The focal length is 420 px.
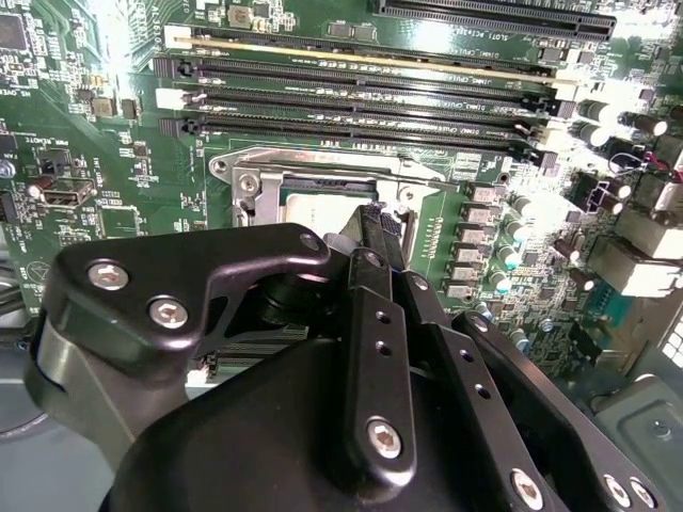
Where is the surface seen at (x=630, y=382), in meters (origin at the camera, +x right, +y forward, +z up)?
(0.150, 0.216, -0.067)

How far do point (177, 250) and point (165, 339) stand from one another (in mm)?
25

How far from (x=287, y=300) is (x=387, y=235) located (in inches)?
2.08

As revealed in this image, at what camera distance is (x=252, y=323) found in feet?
0.363

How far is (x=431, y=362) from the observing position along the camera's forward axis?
0.325 feet

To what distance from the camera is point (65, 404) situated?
3.00 inches

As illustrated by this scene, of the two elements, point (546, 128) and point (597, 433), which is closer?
point (597, 433)

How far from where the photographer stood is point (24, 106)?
16.2cm

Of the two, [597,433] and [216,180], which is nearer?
[597,433]

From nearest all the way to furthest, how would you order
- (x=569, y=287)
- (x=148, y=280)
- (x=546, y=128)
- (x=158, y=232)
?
(x=148, y=280) < (x=546, y=128) < (x=158, y=232) < (x=569, y=287)

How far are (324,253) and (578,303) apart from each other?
182 millimetres

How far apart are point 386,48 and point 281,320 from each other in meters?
0.114

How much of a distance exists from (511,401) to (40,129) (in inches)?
7.64

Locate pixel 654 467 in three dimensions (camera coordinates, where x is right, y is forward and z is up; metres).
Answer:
(0.132, 0.176, -0.090)

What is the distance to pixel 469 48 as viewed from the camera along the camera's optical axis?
6.48 inches

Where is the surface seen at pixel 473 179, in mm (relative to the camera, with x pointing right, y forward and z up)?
(60, 191, 33)

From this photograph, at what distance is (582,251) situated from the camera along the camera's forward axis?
21.5 centimetres

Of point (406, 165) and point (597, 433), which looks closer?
point (597, 433)

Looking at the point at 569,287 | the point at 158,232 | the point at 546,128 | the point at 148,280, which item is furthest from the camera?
the point at 569,287

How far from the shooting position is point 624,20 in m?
0.164

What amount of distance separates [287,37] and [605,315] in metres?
0.213

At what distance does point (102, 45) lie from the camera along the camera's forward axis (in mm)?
154

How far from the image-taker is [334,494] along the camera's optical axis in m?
0.064
